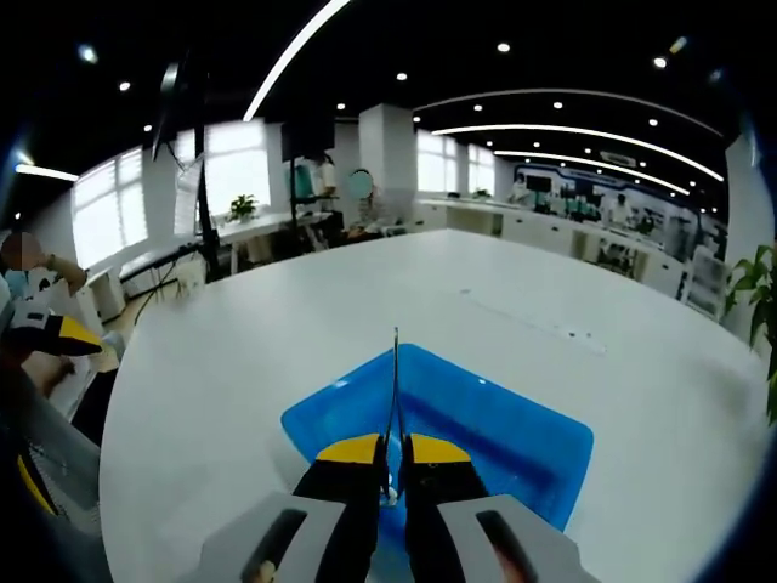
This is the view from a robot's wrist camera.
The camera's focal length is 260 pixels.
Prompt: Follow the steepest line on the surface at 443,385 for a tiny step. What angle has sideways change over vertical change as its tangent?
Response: 9°.

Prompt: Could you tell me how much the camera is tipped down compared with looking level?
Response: 23°.

